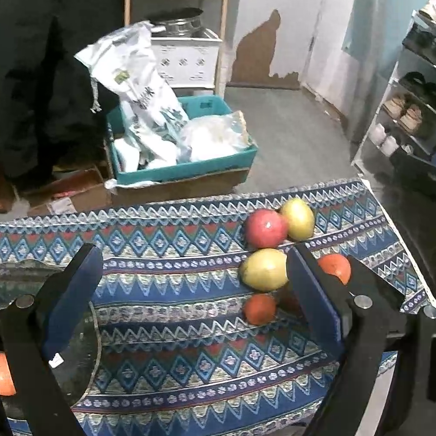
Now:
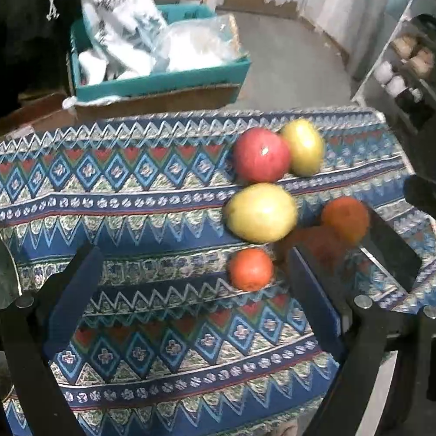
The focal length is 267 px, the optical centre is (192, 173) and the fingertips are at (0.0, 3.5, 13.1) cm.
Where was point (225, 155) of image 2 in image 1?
[239, 229]
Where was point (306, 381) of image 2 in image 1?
[306, 389]
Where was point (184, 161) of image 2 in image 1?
[208, 235]
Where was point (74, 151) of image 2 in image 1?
[127, 227]
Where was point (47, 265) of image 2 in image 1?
[110, 308]
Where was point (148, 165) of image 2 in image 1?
[182, 238]
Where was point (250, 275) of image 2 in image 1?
[260, 312]
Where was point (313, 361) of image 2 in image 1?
[310, 374]
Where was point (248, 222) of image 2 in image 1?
[257, 276]
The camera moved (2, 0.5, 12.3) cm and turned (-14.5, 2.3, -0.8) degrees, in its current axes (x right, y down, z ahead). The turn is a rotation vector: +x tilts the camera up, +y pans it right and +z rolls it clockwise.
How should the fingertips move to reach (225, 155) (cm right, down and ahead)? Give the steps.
Match in image 1: (239, 229)
Lens distortion: small
Without the rotation = (239, 229) rotated by (14.5, -2.3, 0.8) degrees = (227, 161)
Shift in y = 161 - 155 = 6 px, too small to triangulate
Depth ~ 35.7 cm
Right of the camera = (x - centre x) * depth / focal length = (225 - 192) * 35.7 / 267 = 4.4 cm
Down from the camera = (y - centre y) * depth / focal length = (155 - 173) * 35.7 / 267 = -2.4 cm
Offset = (right, down, depth) - fingertips = (4.4, -2.4, 35.7) - (0.0, 3.5, 13.1) = (4.4, -5.9, 22.6) cm
Between the fingers? no
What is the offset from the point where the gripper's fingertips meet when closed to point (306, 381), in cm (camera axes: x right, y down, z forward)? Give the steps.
Match in image 1: (306, 389)
Lens distortion: too large to triangulate
Depth ~ 19.8 cm
Right of the camera ~ 11.9 cm
Down from the camera ~ 21.9 cm
Offset = (right, down, depth) - fingertips = (11.9, 21.9, 19.8) - (0.0, 3.5, 13.1) = (11.9, 18.4, 6.7) cm
Between the fingers? no
